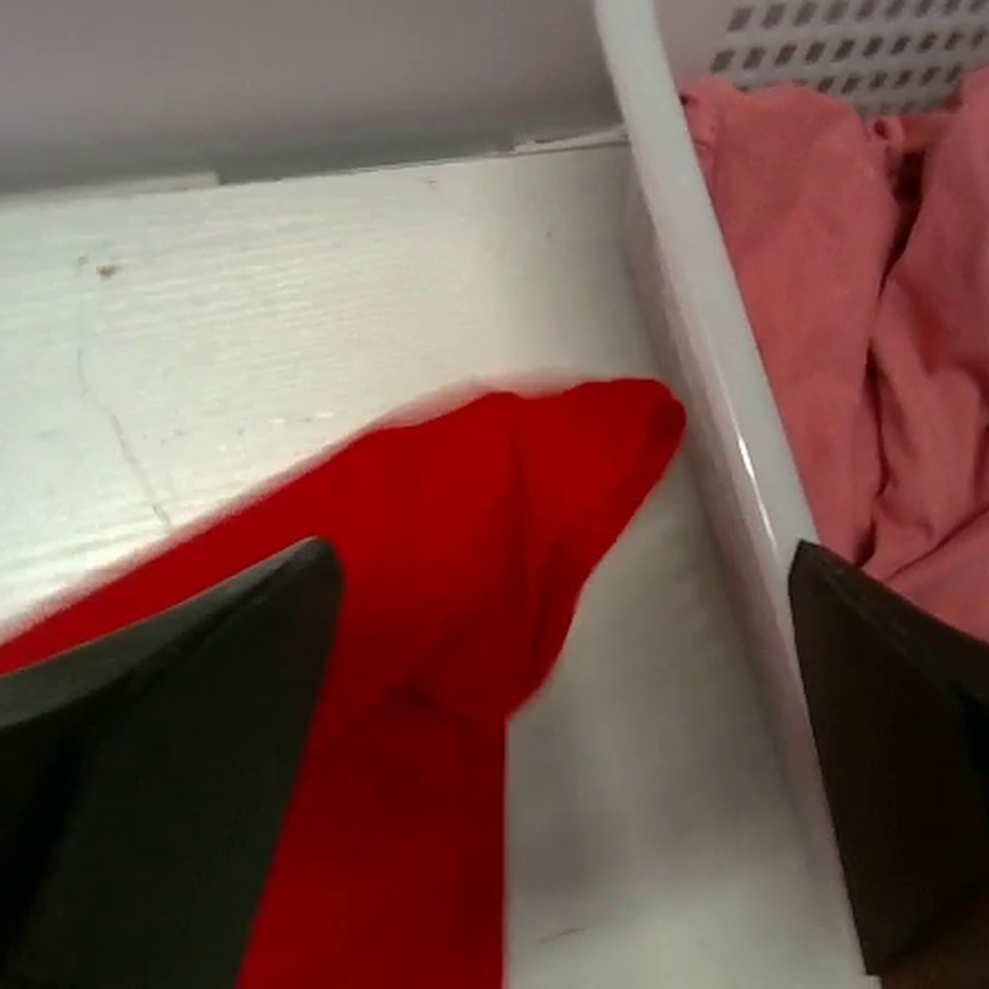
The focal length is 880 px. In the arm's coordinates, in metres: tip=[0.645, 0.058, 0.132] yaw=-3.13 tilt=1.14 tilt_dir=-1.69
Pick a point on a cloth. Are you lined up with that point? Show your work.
Cloth: pixel (472, 519)
Spot straight below the gripper: (479, 605)
Offset right in the image ≈ -0.004 m
Offset up in the image ≈ 0.023 m
Image right, in the arm's axes = (cos(yaw), sin(yaw)) = (cos(-3.13), sin(-3.13)) = (-1.000, -0.012)
Image up, in the arm's axes = (-sin(yaw), cos(yaw)) = (0.012, -1.000)
Move = offset right · image right + offset up · image up = -0.004 · (-1.000, -0.012) + 0.023 · (0.012, -1.000) = (0.004, -0.023) m
Target = tip + move = (0.645, 0.058) + (0.004, -0.023) = (0.649, 0.035) m
Distance to move = √(0.004² + (-0.023)²) = 0.023 m
Lined up (within 0.02 m)? 0.023 ≥ 0.02, so no
